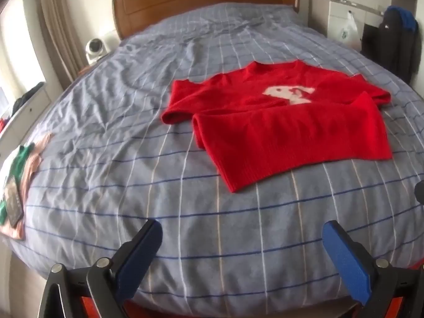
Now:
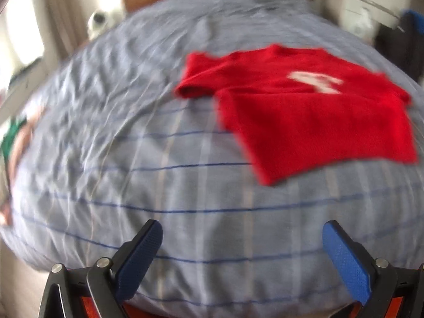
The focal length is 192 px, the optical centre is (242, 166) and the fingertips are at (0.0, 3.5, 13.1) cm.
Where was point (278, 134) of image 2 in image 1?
[246, 148]
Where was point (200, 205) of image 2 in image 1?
[180, 212]
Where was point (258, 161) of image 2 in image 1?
[224, 173]
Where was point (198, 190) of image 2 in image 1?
[179, 199]
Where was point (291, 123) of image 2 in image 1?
[258, 136]
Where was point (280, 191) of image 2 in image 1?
[247, 197]
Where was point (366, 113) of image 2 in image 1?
[335, 117]
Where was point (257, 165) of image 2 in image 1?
[224, 176]
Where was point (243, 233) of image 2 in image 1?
[215, 233]
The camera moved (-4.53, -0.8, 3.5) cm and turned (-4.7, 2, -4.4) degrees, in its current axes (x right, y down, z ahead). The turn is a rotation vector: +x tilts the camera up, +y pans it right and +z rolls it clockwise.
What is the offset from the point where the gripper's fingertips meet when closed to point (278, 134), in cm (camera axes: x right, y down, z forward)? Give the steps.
Same point in image 1: (246, 148)
Lens distortion: small
Corrected for the turn = (246, 148) rotated by (4.7, -2, 4.4) degrees = (241, 132)
Disparity in x = 241 - 278 = -37 px
Pixels from centre = 241 - 242 = -1 px
Depth = (focal length · move right - pixels from centre · move ahead) / disparity = (192 · (-4.53) - (-1) · 3.5) / (-37) = (-869.76 - (-3.5)) / (-37) = -866.26 / (-37) = 23.4 cm
Right of the camera ≈ 4.6 cm
Down from the camera ≈ -4.0 cm
Offset = (right, down, depth) - fingertips = (4.6, -4.0, 23.4) - (0.0, 3.5, 13.1) = (4.6, -7.5, 10.3) cm
Between the fingers? no
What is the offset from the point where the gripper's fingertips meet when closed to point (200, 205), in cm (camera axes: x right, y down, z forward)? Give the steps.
Same point in image 1: (180, 212)
Lens distortion: too large to triangulate
Depth by eye ≈ 19.1 cm
Right of the camera ≈ -4.3 cm
Down from the camera ≈ 4.0 cm
Offset = (right, down, depth) - fingertips = (-4.3, 4.0, 19.1) - (0.0, 3.5, 13.1) = (-4.3, 0.5, 6.0) cm
Between the fingers? no
